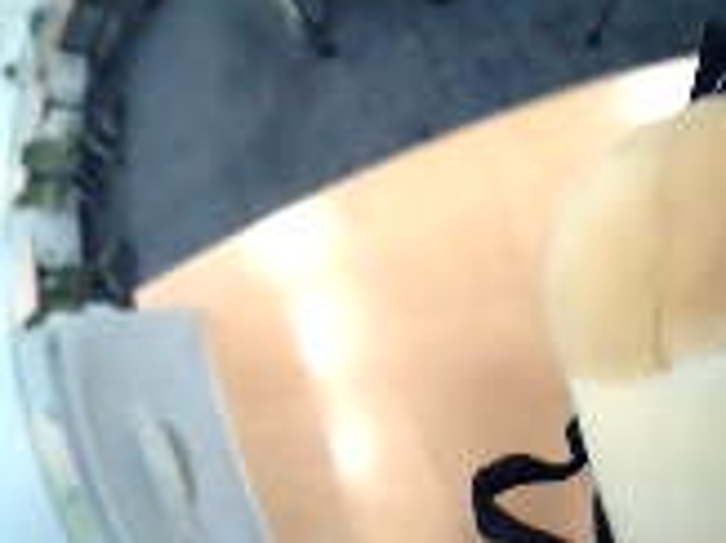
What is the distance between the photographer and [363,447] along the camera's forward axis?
27.3cm

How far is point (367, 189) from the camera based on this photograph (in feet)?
0.867

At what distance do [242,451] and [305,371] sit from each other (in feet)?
0.478

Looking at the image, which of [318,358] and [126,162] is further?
[126,162]

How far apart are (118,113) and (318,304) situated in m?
2.662

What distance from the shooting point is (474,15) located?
815mm

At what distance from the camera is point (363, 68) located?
3.312ft

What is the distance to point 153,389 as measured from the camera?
0.969ft

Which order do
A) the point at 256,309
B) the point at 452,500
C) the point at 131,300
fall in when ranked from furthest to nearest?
the point at 131,300
the point at 256,309
the point at 452,500

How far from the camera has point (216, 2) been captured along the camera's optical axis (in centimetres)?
140.7

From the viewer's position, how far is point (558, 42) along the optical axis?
71.3 centimetres

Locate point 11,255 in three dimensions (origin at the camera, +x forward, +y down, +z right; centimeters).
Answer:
(170.6, -7.1, -253.1)

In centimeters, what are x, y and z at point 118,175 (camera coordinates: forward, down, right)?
(191.0, -64.3, -164.0)

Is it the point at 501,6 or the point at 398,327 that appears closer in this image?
the point at 398,327

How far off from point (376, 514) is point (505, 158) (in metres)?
0.300

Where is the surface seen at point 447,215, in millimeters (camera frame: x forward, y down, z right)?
(235, -38, 59)

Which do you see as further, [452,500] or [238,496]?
[238,496]

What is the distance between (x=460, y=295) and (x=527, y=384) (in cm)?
7.4

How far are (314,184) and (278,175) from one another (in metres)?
0.172

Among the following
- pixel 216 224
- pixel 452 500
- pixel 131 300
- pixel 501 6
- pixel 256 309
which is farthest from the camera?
pixel 131 300

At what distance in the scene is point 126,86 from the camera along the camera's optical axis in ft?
6.236

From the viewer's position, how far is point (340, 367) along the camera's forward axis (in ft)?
0.921

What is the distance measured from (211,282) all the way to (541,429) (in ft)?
1.106
